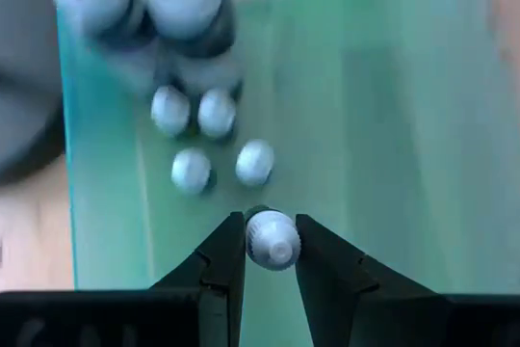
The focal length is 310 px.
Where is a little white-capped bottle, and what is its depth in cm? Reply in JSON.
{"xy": [273, 239], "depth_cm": 9.1}
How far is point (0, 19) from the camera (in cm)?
18.6
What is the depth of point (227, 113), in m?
0.159
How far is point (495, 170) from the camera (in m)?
0.182
